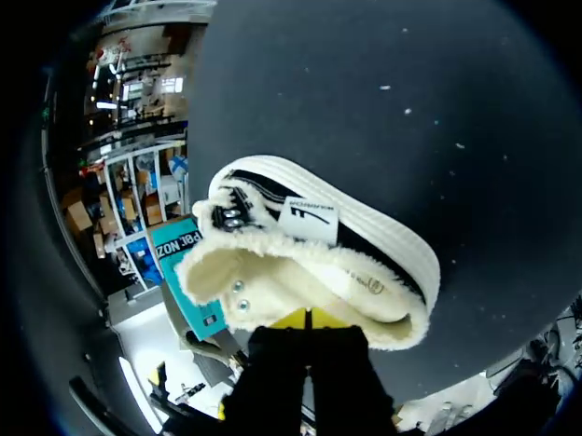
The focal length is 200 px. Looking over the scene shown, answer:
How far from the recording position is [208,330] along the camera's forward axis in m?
0.54

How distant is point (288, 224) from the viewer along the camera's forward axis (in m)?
0.11

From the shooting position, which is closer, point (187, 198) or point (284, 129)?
point (284, 129)

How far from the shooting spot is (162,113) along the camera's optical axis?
3010 millimetres

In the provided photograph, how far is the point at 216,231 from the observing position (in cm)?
9.7

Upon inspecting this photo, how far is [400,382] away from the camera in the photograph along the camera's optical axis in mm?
142

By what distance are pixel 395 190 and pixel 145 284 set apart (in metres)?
3.96

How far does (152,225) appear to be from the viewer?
7.798 ft

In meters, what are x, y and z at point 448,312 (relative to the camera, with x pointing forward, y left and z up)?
(0.100, -0.119, -0.070)

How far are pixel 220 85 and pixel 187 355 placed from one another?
3.71 meters

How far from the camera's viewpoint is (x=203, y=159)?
0.37m

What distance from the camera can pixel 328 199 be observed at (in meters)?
0.14

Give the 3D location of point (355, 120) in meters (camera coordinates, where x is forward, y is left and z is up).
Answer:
(0.126, -0.046, 0.073)

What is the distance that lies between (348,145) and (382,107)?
0.04 meters

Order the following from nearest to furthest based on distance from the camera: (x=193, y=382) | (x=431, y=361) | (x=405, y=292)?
1. (x=405, y=292)
2. (x=431, y=361)
3. (x=193, y=382)

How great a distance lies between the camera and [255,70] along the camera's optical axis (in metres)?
0.19

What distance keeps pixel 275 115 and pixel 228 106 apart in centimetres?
12.0

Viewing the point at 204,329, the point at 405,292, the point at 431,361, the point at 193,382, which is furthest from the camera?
the point at 193,382

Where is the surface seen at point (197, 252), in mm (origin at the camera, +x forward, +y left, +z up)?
(101, 54, -19)

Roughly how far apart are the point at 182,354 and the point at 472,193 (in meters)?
3.83

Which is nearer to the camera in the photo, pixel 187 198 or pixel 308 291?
pixel 308 291

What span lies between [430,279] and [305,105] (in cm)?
16.5

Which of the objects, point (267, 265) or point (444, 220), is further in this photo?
point (267, 265)
